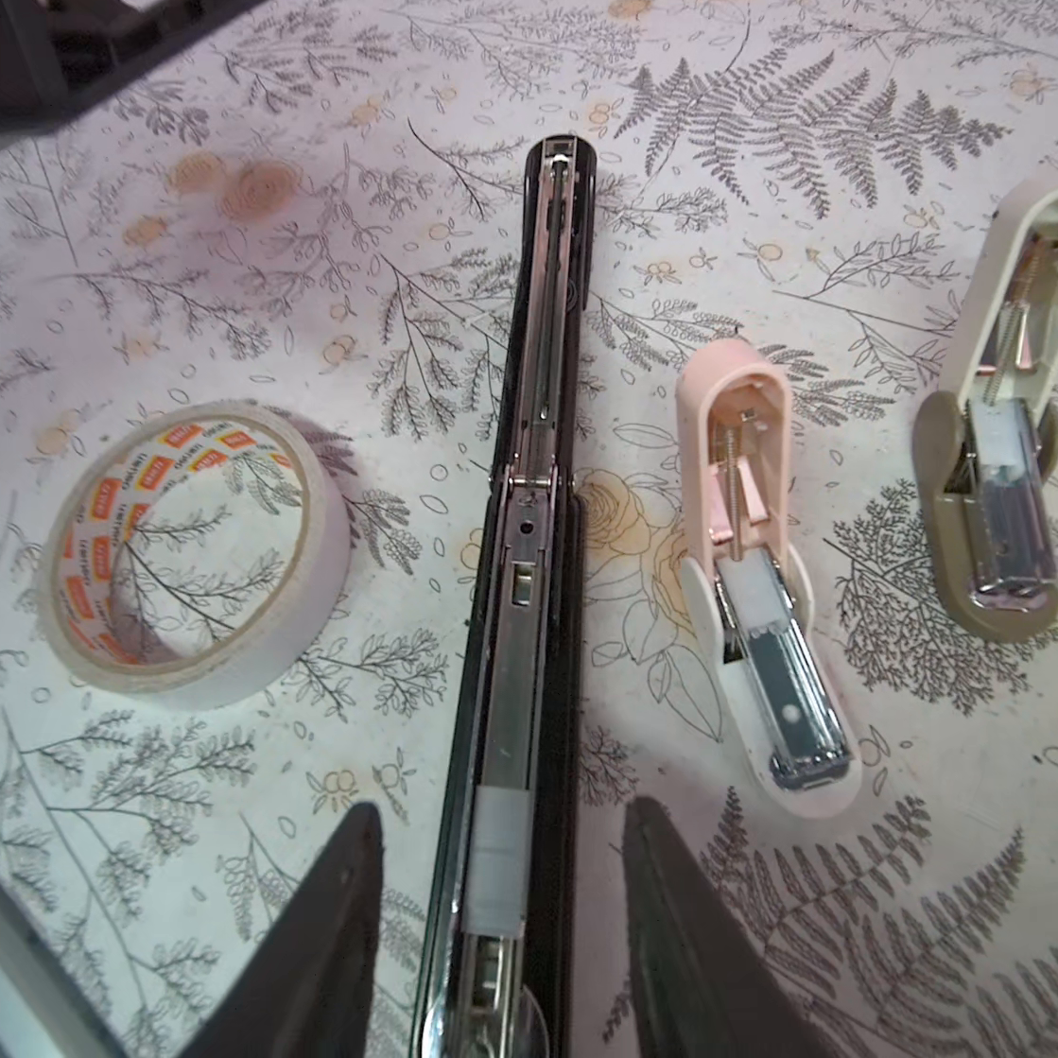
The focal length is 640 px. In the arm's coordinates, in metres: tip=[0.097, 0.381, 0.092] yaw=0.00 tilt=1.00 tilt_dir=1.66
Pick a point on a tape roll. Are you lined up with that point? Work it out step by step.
Tape roll: at (178, 606)
Where the gripper would land if it went straight down: (536, 849)
Error right in the image ≈ -0.119 m
Error up in the image ≈ 0.068 m
Image right, in the arm's axes = (cos(yaw), sin(yaw)) = (cos(0.00), sin(0.00)) = (1.000, 0.000)
Image up, in the arm's axes = (-sin(yaw), cos(yaw)) = (0.000, 1.000)
Move = error right · image right + error up · image up = -0.119 · (1.000, 0.000) + 0.068 · (0.000, 1.000) = (-0.119, 0.068) m
Goal = tip + move = (0.097, 0.381) + (-0.119, 0.068) = (-0.022, 0.449) m
Distance to move = √((-0.119)² + 0.068²) = 0.137 m
Lined up (within 0.02 m)? 0.137 ≥ 0.02, so no
